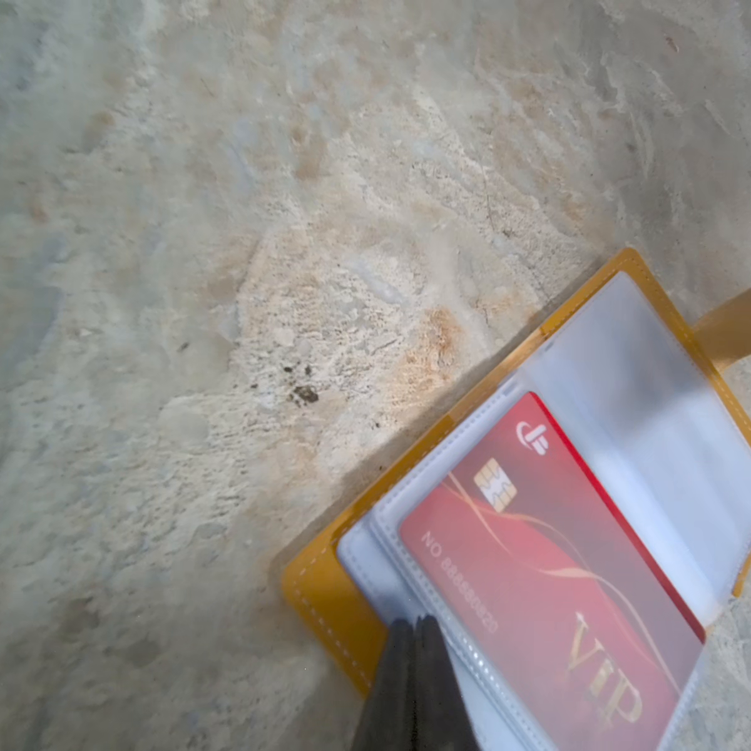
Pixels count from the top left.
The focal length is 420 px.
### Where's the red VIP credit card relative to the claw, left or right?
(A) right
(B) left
A

